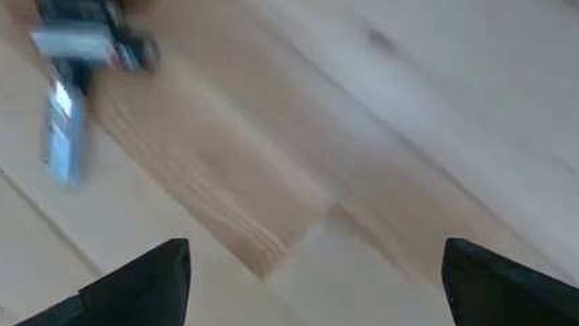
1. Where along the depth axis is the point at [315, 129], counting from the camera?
Depth: 17.8cm.
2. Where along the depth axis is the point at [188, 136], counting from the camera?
Depth: 18.3cm.
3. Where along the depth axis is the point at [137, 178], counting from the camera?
Depth: 18.4cm.
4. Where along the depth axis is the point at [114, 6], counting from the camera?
Depth: 18.3cm.
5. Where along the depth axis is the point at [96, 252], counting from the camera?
Depth: 18.2cm.
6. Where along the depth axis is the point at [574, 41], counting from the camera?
Depth: 17.1cm.
